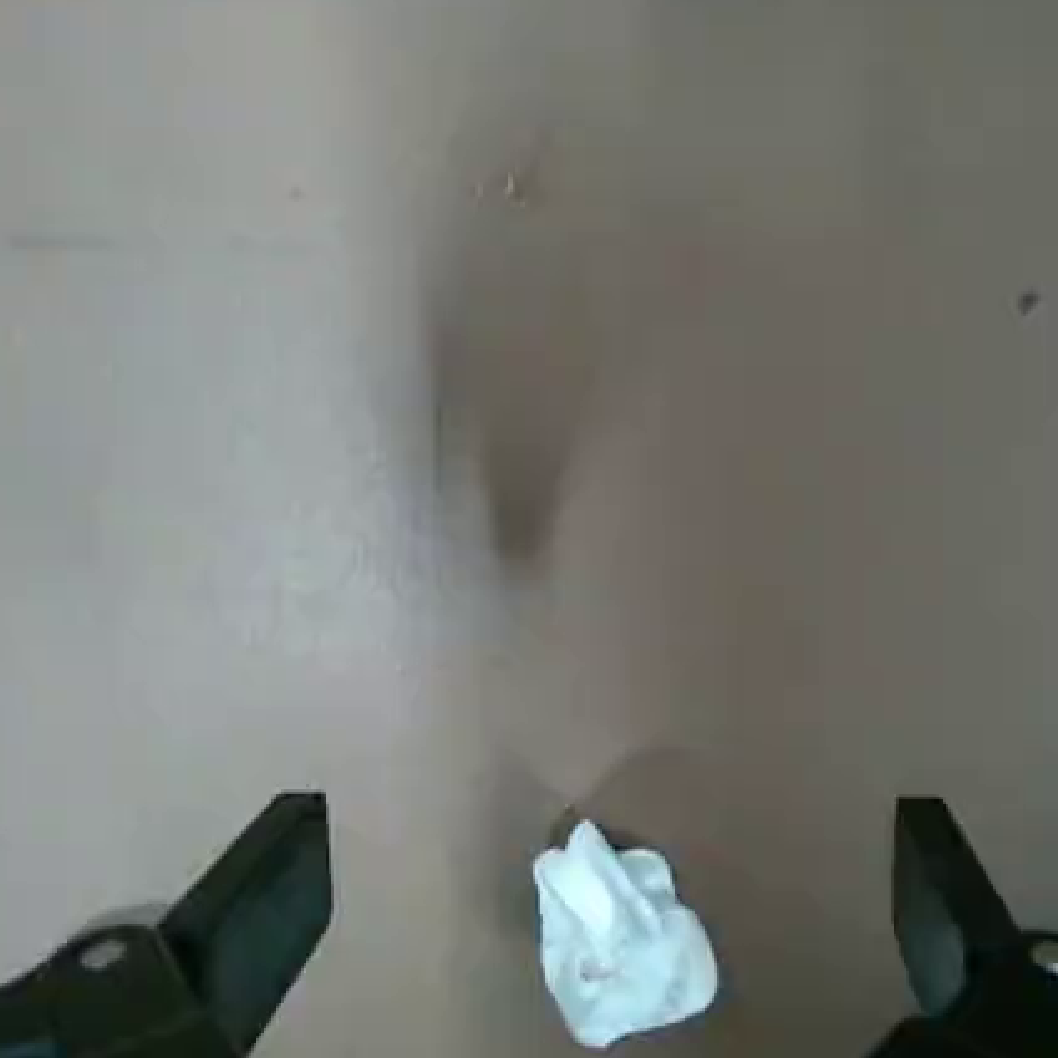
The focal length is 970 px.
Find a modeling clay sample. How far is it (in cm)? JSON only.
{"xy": [623, 942], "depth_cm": 20.7}
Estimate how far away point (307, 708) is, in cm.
20.7
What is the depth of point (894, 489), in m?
0.195
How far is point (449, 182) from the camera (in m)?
0.179
